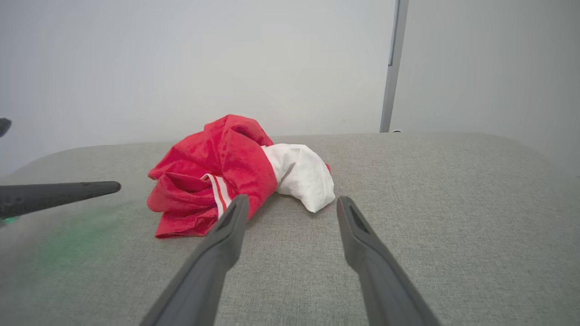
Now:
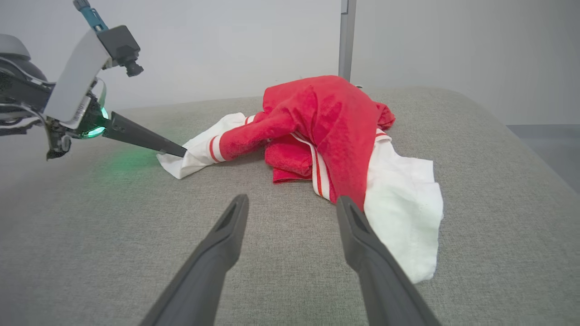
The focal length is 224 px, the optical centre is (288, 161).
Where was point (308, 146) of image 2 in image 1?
moved
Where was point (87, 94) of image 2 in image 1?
moved
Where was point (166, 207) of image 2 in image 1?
hidden
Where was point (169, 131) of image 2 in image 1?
hidden
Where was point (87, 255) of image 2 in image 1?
[154, 282]
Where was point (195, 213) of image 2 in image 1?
[270, 246]
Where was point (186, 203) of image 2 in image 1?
[260, 234]
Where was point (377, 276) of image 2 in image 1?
on the gripper
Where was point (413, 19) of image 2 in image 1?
[456, 72]
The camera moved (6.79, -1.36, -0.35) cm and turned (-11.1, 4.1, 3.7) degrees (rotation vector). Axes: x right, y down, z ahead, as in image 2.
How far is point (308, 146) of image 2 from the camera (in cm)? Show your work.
Match in image 1: it moved, so can't triangulate
Estimated depth ≈ 24.6 cm
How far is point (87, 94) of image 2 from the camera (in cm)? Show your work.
Match in image 1: it moved, so can't triangulate
Estimated depth ≈ 20.8 cm
